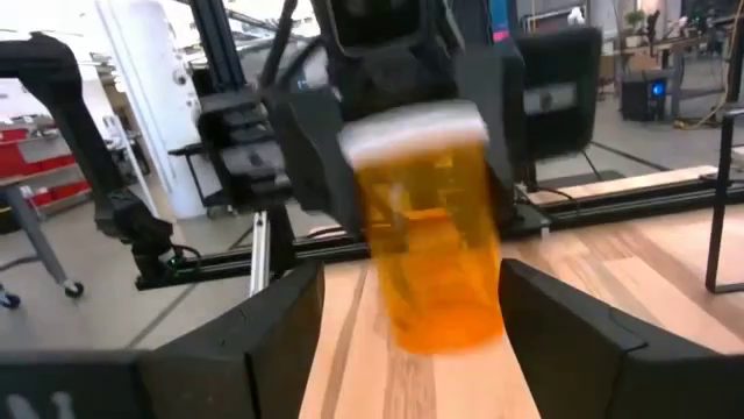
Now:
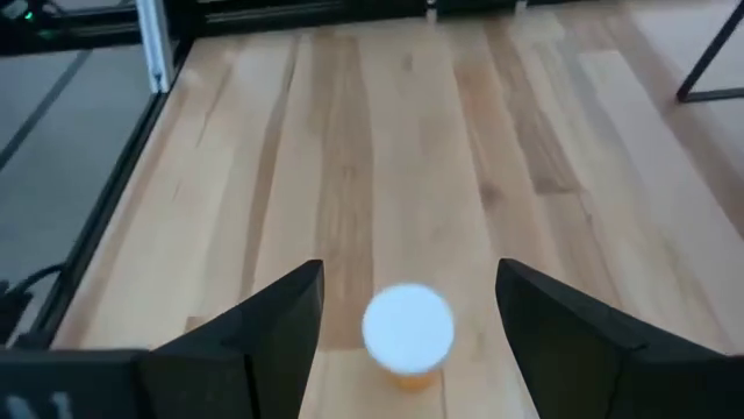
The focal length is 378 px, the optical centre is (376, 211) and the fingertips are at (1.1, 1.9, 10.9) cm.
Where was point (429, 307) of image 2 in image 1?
out of view
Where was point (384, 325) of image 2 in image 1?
out of view
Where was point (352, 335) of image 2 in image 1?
out of view
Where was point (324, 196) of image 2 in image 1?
[390, 389]
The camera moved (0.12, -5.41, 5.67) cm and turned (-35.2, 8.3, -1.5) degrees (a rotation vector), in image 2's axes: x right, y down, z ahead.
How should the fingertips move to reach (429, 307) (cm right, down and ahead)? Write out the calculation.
Match in image 1: out of view, so can't triangulate
Depth by eye: about 19.0 cm
Right of the camera = (x - centre x) * depth / focal length = (429 - 376) * 19.0 / 378 = 2.7 cm
Down from the camera = (y - centre y) * depth / focal length = (307 - 211) * 19.0 / 378 = 4.8 cm
From the fingertips = (right, down, depth) - fingertips = (2.7, 4.8, 19.0) - (1.1, 1.9, 10.9) = (1.6, 2.9, 8.1) cm
If I closed now, would that point be between the fingertips? no
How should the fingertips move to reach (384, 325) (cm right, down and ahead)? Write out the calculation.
Match in image 1: out of view, so can't triangulate
Depth by eye: about 18.7 cm
Right of the camera = (x - centre x) * depth / focal length = (384 - 376) * 18.7 / 378 = 0.4 cm
Down from the camera = (y - centre y) * depth / focal length = (325 - 211) * 18.7 / 378 = 5.6 cm
From the fingertips = (right, down, depth) - fingertips = (0.4, 5.6, 18.7) - (1.1, 1.9, 10.9) = (-0.7, 3.7, 7.8) cm
If I closed now, would that point be between the fingertips? no
